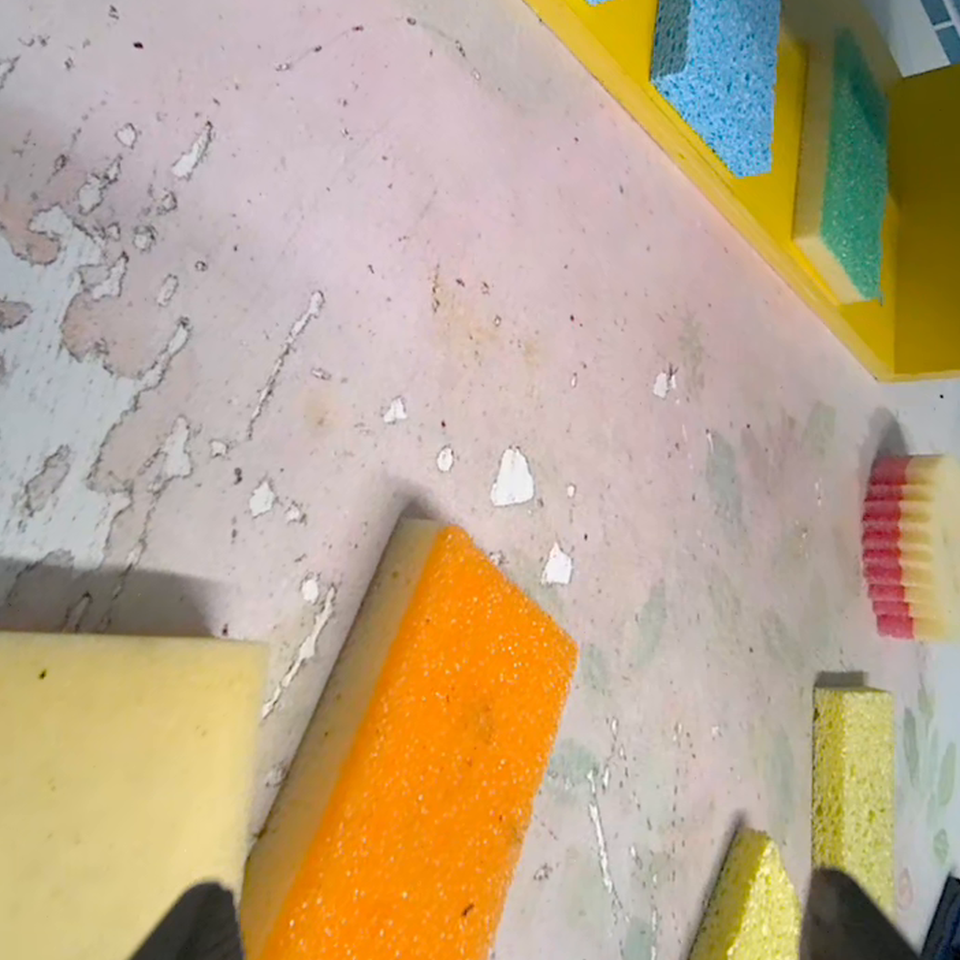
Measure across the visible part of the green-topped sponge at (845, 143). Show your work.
Real span ≈ 12.8 cm
Opposite edges: (834, 295), (854, 37)
Span in the image = √((854 − 834)² + (295 − 37)²) = 259 px
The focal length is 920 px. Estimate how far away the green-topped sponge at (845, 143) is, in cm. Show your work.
Depth = focal length × real span ÷ span in the image = 920 × 12.8 ÷ 259 = 45.5 cm
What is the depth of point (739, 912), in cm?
36.6
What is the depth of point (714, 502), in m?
0.398
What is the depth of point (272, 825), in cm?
21.2
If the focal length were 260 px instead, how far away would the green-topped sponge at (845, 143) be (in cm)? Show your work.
Depth = focal length × real span ÷ span in the image = 260 × 12.8 ÷ 259 = 12.8 cm
